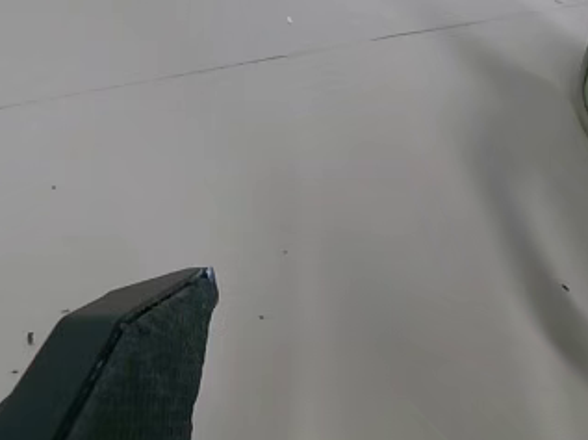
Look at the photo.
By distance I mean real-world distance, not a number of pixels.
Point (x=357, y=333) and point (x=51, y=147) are 11 cm apart.
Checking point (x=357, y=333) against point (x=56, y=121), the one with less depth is point (x=357, y=333).
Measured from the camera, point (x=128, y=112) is 26 cm away.
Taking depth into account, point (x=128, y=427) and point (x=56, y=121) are 19 cm apart.
